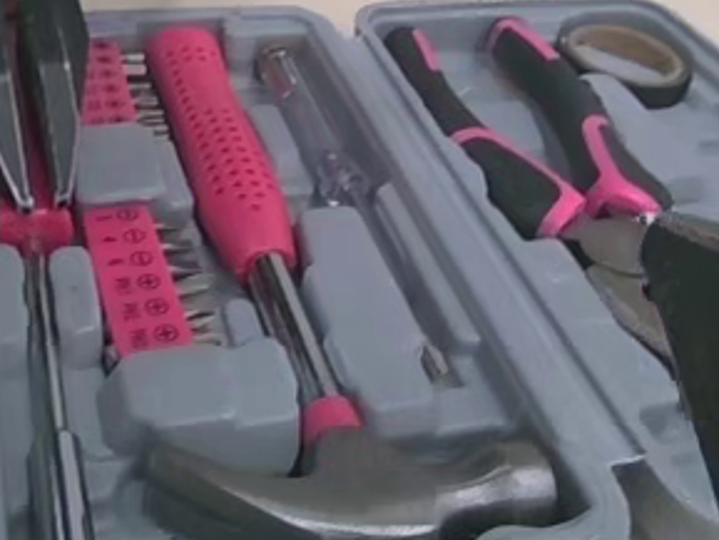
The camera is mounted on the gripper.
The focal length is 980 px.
how far is it point (334, 404) to point (511, 115)
In inches, please.
5.0 inches.

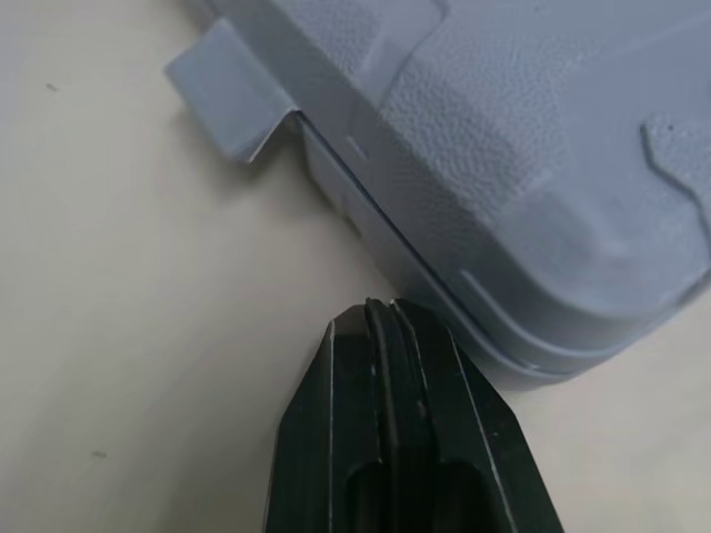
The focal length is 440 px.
how far is it point (389, 404) to point (353, 87)
In inches, please.
1.9 inches.

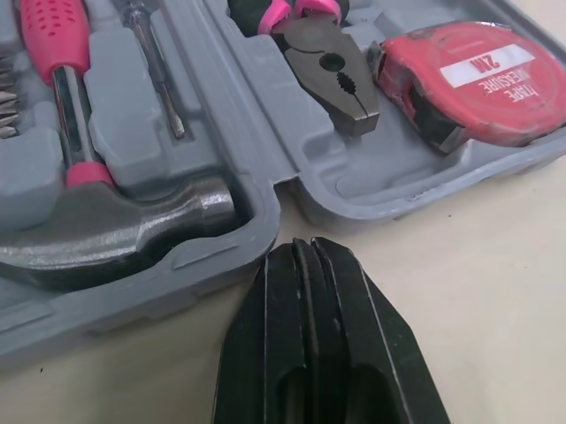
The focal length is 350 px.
how far is it point (498, 38) to point (467, 94)
In inches, please.
1.4 inches.

